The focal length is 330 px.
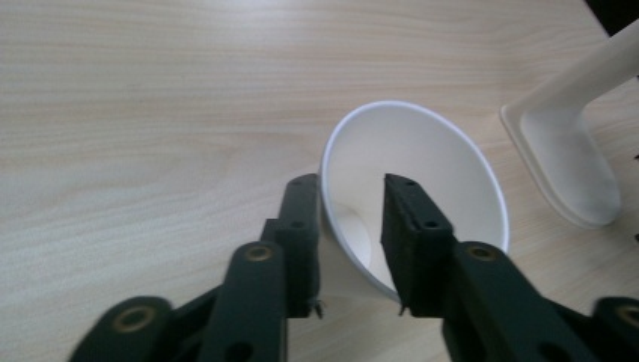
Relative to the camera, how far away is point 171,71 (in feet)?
0.663

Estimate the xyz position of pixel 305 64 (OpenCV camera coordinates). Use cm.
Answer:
(-1.1, -8.7, 24.2)

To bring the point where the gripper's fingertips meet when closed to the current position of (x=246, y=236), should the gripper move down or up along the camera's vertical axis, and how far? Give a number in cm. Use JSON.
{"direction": "down", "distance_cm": 2.3}

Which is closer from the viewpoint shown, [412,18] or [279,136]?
[279,136]

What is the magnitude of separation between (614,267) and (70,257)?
1.284ft

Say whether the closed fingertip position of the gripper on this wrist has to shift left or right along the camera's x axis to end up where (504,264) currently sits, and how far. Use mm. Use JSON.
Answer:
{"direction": "right", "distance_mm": 29}

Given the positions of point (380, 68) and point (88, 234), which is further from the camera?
point (380, 68)

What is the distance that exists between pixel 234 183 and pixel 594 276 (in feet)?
0.967

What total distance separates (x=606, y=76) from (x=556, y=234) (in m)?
0.129

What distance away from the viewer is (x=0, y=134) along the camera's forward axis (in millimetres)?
158

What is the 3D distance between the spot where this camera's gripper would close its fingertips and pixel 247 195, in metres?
0.093

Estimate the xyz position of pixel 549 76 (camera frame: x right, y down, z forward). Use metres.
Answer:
(0.254, -0.117, 0.359)

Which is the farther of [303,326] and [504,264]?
[303,326]

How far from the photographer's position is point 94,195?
163 mm

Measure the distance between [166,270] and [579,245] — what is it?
1.034ft

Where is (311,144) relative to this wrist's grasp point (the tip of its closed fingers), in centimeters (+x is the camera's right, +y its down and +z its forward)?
(-1.5, -3.2, 10.4)

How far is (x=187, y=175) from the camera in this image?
183mm

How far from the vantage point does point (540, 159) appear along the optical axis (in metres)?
0.284

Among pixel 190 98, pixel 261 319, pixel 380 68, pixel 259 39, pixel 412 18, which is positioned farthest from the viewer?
pixel 412 18

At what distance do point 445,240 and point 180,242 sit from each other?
5.48 inches

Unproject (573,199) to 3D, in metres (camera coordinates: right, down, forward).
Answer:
(0.219, 0.016, 0.280)

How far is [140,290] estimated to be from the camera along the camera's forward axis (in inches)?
6.14

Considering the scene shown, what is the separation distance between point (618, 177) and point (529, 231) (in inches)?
6.45

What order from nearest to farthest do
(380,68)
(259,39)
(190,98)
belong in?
(190,98)
(259,39)
(380,68)

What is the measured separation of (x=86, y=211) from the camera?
0.524 ft

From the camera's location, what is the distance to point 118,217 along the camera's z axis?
16.3 centimetres

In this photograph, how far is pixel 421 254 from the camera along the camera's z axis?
0.077 m
